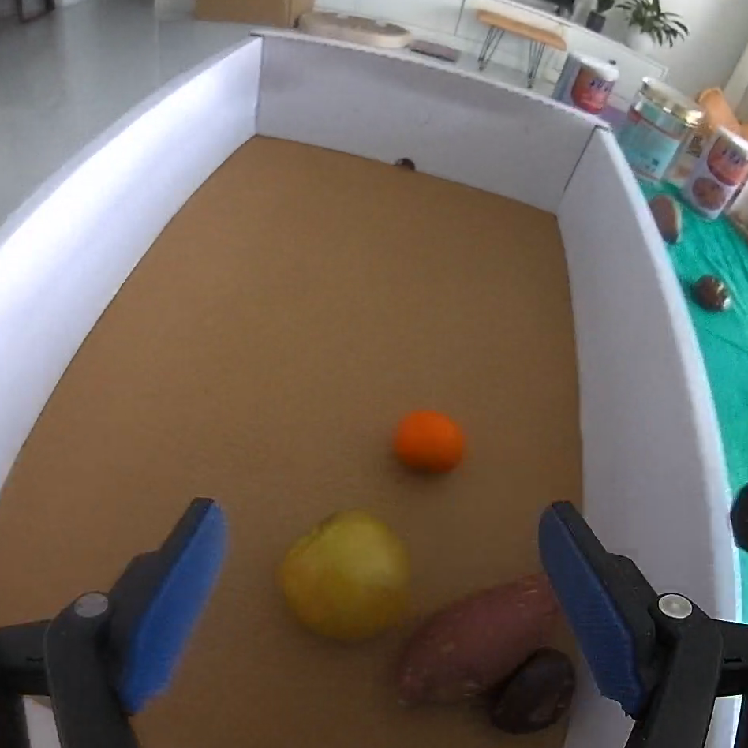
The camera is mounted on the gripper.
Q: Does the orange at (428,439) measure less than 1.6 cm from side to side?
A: no
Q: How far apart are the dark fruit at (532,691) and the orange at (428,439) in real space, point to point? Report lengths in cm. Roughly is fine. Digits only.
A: 12
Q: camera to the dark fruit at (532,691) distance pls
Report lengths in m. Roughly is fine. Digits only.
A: 0.16
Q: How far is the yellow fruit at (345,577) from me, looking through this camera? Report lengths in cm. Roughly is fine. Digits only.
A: 16
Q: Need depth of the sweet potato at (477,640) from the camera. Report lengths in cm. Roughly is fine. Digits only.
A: 16
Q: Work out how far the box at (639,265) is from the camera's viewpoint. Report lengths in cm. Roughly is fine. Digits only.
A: 24
